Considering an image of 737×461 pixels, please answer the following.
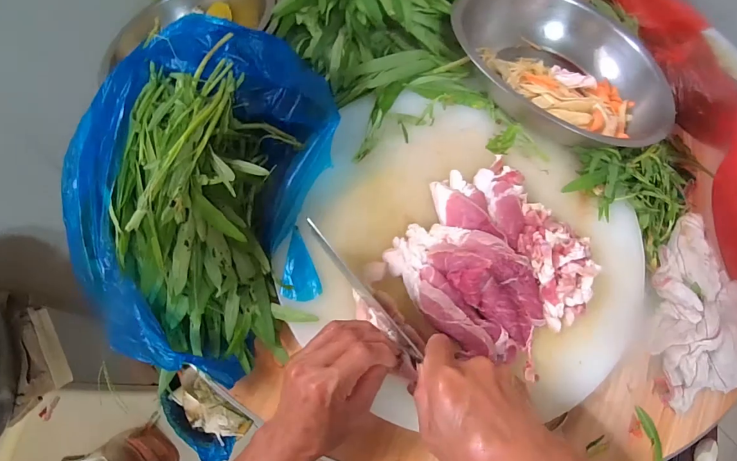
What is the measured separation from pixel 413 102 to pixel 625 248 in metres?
0.308

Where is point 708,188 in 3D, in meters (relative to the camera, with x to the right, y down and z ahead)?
(0.543, -0.091, 0.463)

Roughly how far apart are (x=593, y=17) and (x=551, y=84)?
136 millimetres

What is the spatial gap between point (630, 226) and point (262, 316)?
436 mm

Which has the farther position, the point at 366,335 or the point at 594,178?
the point at 594,178

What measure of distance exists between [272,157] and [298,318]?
0.185 m

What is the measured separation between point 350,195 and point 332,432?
0.799 feet

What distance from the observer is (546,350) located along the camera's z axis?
1.163 feet

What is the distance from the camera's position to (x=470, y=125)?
454 millimetres

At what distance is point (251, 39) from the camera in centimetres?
36.4

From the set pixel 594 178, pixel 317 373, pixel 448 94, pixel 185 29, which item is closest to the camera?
pixel 317 373

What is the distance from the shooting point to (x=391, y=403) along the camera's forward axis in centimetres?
34.2

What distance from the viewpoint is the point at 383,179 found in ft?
1.426

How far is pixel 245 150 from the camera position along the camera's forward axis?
0.443 meters

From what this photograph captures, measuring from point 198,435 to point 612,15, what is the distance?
123.3cm

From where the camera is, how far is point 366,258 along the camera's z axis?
395 millimetres

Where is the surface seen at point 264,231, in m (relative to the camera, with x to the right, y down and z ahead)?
(-0.111, -0.001, 0.417)

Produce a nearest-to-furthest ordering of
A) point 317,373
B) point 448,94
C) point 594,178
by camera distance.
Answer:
point 317,373
point 594,178
point 448,94

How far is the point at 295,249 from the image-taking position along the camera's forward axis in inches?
16.02

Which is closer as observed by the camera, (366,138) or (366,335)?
(366,335)

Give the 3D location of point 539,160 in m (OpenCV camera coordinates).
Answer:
(0.203, -0.089, 0.440)

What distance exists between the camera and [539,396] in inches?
13.26

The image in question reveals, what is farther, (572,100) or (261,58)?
(572,100)
